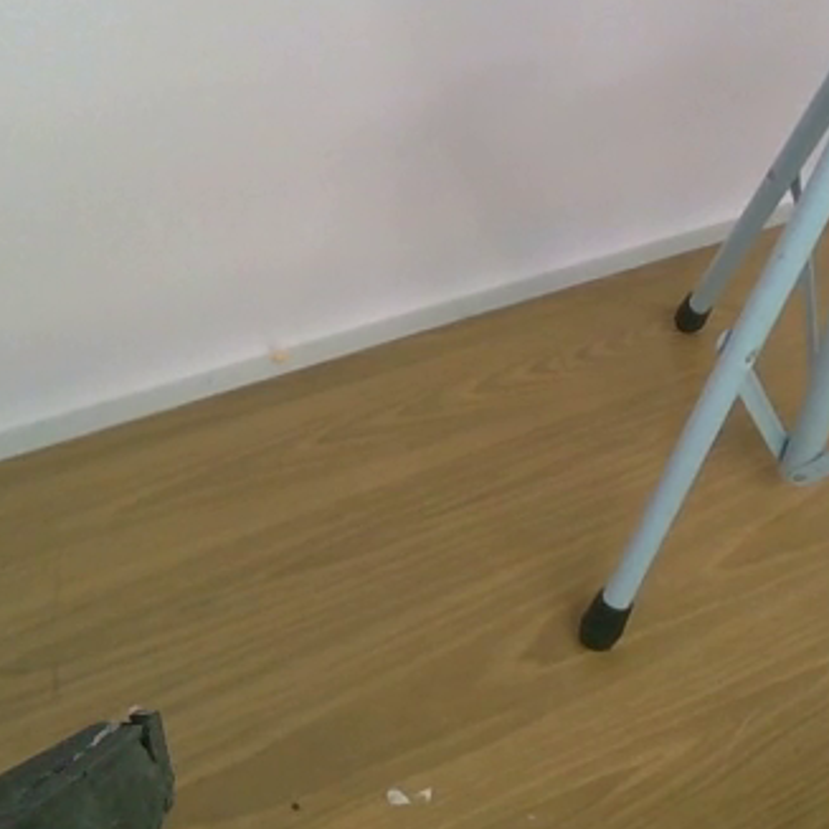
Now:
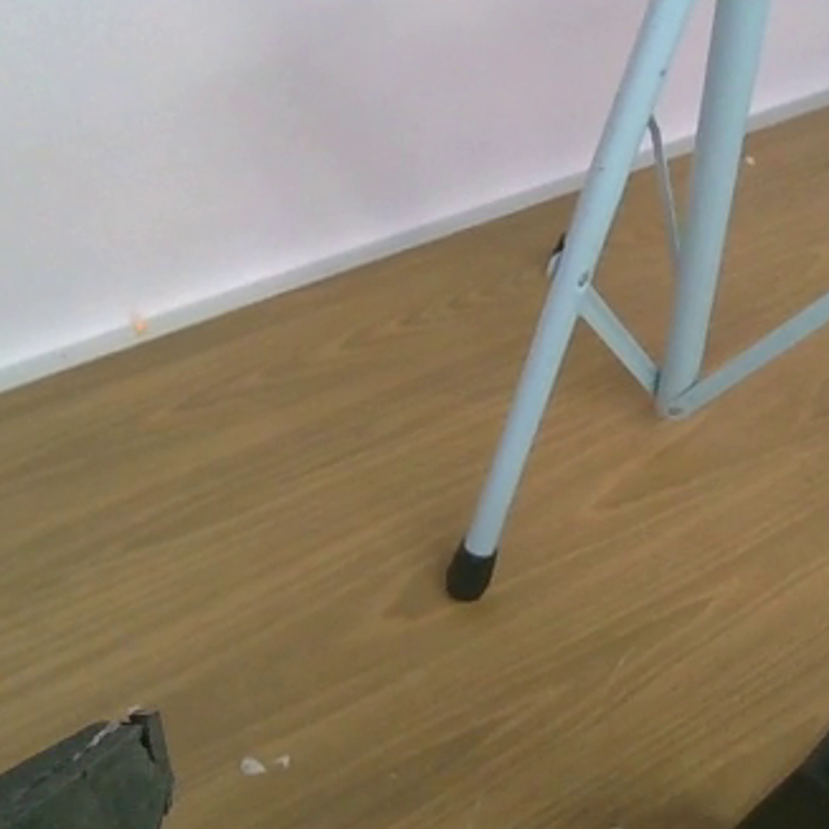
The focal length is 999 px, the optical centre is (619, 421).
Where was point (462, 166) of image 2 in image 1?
[589, 220]
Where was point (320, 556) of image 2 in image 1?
[457, 595]
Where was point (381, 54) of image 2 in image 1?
[530, 113]
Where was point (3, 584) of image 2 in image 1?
[161, 601]
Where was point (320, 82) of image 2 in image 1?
[472, 137]
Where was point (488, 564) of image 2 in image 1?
[623, 616]
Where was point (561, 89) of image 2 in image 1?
[688, 152]
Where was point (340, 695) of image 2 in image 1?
[479, 734]
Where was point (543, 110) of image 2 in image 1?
[669, 171]
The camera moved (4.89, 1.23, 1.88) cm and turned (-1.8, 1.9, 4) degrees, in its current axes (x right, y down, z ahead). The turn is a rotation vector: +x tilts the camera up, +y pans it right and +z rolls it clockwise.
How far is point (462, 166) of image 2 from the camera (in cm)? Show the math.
In image 1: (589, 220)
Lens distortion: small
With the camera's turn undone = (589, 220) rotated by (1.8, -1.9, -4) degrees = (540, 191)
Shift in x = 540 - 462 = 78 px
Pixels from centre = 540 - 619 = -79 px
Depth = (focal length * move right - pixels from centre * move ahead) / shift = (999 * 4.89 - (-79) * 1.88) / 78 = (4885.11 - (-148.52)) / 78 = 5033.63 / 78 = 64.5 cm
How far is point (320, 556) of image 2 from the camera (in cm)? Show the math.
In image 1: (457, 595)
Lens distortion: small
With the camera's turn undone = (457, 595) rotated by (1.8, -1.9, -4) degrees = (435, 576)
Shift in x = 435 - 320 = 115 px
Pixels from centre = 435 - 619 = -184 px
Depth = (focal length * move right - pixels from centre * move ahead) / shift = (999 * 4.89 - (-184) * 1.88) / 115 = (4885.11 - (-345.92)) / 115 = 5231.03 / 115 = 45.5 cm
